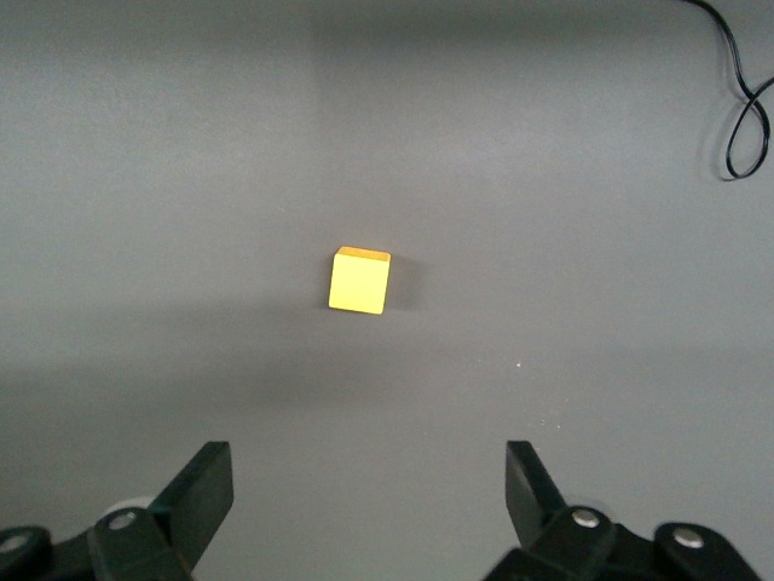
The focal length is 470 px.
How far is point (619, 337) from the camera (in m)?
0.49
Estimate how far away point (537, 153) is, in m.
0.45
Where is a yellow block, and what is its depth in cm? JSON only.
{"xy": [358, 281], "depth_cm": 42.5}
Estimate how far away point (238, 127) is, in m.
0.44
